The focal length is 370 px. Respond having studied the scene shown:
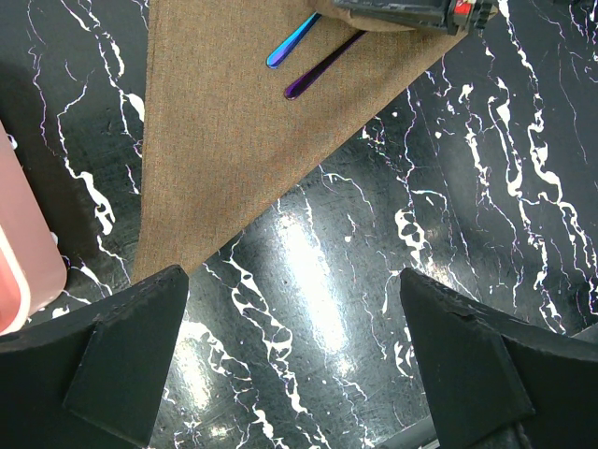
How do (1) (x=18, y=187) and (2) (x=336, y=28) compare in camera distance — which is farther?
(2) (x=336, y=28)

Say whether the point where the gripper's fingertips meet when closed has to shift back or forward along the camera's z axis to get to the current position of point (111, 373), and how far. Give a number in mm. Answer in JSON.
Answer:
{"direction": "back", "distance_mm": 62}

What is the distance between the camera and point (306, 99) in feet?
1.05

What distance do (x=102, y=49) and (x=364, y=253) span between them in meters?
0.28

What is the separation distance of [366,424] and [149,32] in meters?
0.40

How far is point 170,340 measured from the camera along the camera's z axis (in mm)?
128

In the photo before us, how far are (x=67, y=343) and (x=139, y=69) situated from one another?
284mm

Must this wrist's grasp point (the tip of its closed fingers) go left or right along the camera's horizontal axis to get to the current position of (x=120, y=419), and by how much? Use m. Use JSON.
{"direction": "left", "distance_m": 0.044}

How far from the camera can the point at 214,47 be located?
1.001ft

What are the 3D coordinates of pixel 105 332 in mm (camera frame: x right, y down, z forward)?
(-45, 24, 83)

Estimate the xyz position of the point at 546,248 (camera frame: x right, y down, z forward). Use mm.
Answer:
(262, 22, 385)

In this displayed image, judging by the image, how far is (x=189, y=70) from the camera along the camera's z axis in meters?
0.30

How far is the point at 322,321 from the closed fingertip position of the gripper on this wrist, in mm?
196

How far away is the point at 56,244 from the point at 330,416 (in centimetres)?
27.8

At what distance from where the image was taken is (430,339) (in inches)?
4.64

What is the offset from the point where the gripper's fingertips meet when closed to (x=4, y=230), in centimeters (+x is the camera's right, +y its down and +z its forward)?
(-16.6, -1.8, 5.5)

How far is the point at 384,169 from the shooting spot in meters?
0.34

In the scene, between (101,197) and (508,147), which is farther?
(508,147)

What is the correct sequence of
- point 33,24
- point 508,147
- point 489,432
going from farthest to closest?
point 508,147 → point 33,24 → point 489,432

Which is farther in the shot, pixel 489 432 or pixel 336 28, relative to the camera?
pixel 336 28

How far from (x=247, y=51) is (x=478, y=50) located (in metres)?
0.23

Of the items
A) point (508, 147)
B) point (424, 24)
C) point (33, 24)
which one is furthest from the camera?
point (508, 147)

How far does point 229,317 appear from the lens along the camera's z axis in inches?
12.39

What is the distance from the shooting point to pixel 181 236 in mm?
288

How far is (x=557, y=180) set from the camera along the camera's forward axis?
385 millimetres

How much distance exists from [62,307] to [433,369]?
0.945 ft

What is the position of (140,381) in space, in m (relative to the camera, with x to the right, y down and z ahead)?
(-0.046, 0.044, 0.103)
